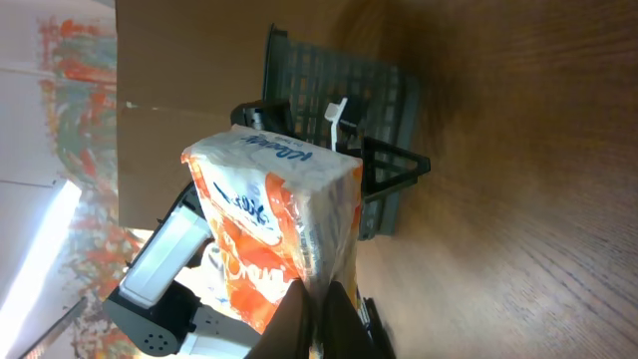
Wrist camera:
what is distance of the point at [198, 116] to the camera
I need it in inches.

Around 40.3 inches.

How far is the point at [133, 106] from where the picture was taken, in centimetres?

Around 101.0 centimetres.

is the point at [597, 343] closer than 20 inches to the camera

Yep.

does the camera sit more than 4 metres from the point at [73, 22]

Nope.

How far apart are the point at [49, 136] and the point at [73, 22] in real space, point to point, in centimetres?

Around 90.8 centimetres.

